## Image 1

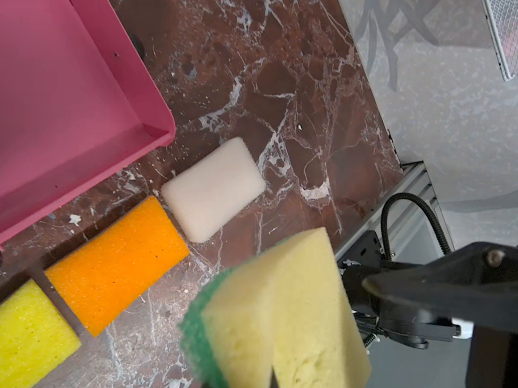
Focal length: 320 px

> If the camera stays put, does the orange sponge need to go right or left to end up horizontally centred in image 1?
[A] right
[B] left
A
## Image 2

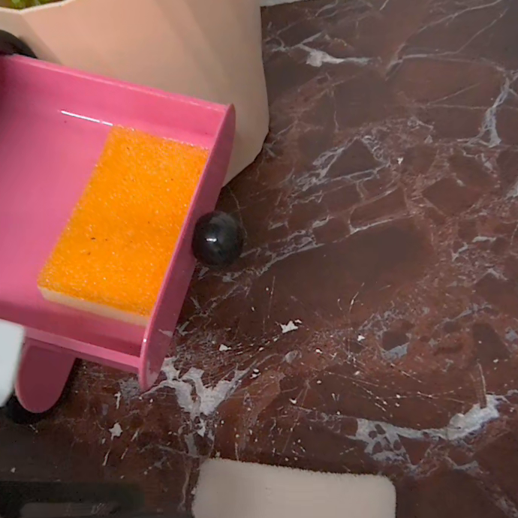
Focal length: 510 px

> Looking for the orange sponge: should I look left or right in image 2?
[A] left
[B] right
A
